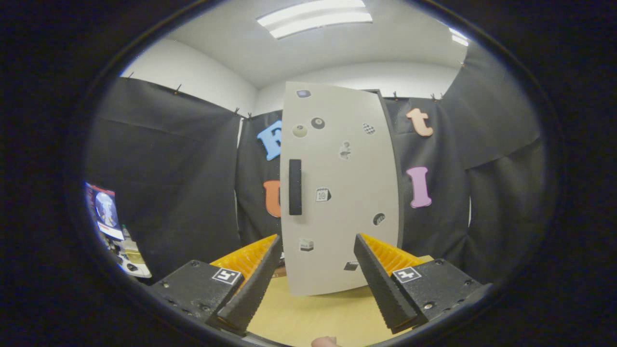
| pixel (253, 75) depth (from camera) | 180.9 centimetres. |
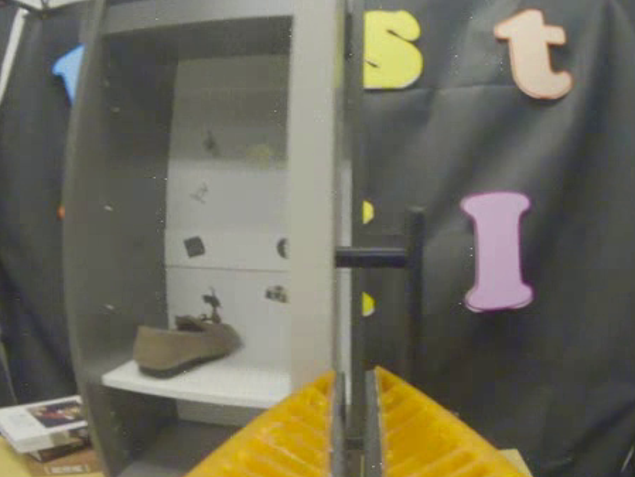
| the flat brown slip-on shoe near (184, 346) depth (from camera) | 63.8 centimetres. |
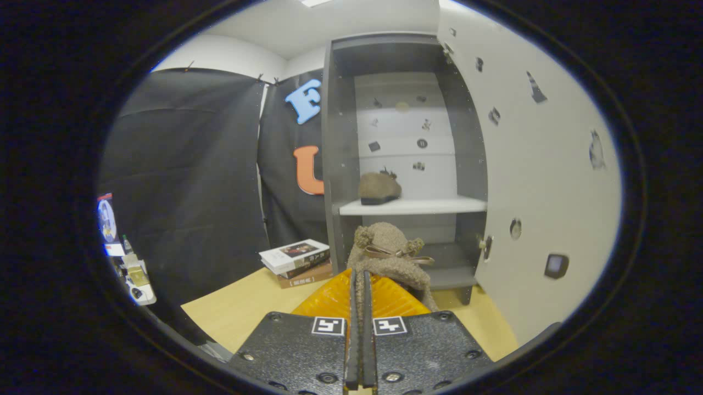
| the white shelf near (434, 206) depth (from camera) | 36.8 centimetres. |
